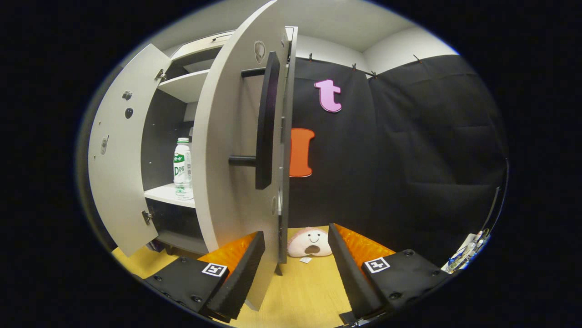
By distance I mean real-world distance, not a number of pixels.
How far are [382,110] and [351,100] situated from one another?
0.272 m

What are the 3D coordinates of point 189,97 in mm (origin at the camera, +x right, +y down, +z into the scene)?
(-510, -394, 510)

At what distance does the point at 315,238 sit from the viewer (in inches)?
23.98

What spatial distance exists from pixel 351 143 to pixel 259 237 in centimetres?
94.9

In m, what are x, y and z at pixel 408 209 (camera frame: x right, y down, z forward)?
(0.801, 0.324, 0.720)

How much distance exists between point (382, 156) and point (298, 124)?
66.3 centimetres

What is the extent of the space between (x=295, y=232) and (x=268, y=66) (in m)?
0.972

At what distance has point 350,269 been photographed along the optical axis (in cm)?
6.5

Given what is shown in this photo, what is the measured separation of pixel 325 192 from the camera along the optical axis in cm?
93.7

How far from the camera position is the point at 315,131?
2.937 feet

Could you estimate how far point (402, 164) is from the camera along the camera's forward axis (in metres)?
0.788

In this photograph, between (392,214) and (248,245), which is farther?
(392,214)

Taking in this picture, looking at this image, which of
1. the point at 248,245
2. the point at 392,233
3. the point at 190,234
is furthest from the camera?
the point at 392,233

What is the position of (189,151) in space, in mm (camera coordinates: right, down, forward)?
(-315, -55, 365)

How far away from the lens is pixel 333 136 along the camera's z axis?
0.910 meters

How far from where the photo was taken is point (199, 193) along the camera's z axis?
0.098 metres

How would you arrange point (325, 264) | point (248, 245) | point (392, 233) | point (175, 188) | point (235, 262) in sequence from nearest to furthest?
point (235, 262) → point (248, 245) → point (175, 188) → point (325, 264) → point (392, 233)

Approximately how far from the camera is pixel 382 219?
89.6cm

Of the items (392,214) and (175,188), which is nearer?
(175,188)

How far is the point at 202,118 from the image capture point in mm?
94

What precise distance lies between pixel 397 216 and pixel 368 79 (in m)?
1.328

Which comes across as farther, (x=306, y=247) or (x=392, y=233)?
(x=392, y=233)

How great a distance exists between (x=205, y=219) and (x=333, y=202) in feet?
3.111
